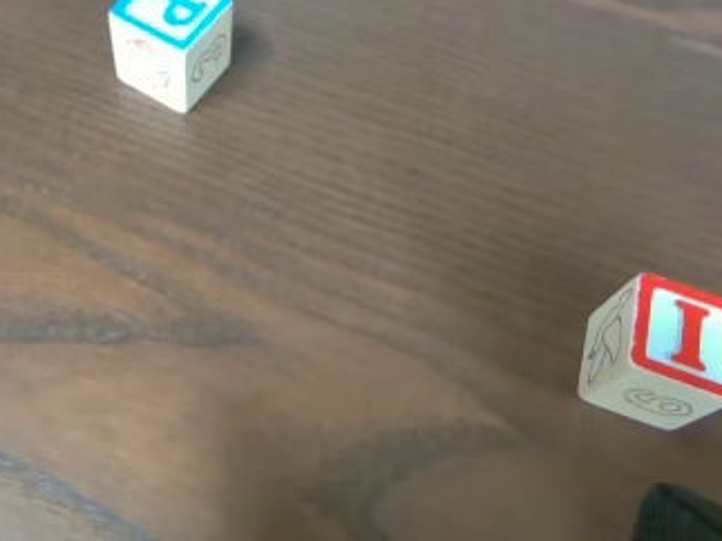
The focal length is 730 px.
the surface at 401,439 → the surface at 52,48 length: 18 cm
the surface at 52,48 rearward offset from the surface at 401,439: 4 cm
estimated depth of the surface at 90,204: 22 cm
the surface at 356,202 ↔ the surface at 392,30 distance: 8 cm
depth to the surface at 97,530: 18 cm
